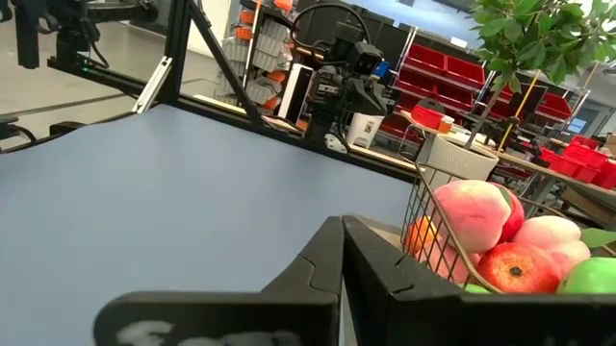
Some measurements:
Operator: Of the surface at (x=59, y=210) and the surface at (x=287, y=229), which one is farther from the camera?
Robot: The surface at (x=287, y=229).
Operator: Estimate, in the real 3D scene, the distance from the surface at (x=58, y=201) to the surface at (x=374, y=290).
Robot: 15 in.
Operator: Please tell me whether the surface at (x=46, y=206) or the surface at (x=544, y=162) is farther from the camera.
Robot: The surface at (x=544, y=162).
